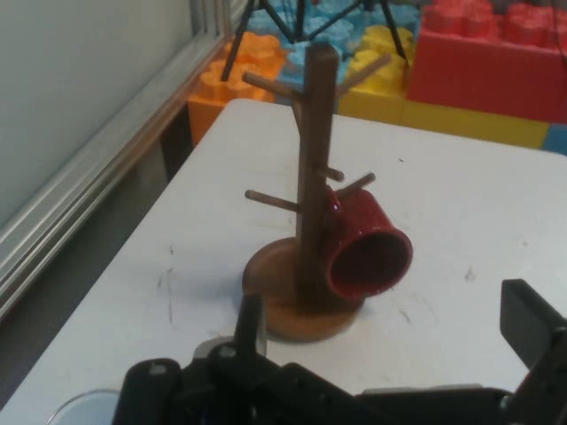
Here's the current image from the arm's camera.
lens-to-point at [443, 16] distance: 1091 mm
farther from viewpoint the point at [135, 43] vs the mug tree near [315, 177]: the point at [135, 43]
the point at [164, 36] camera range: 1169 mm
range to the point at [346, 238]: 560 mm
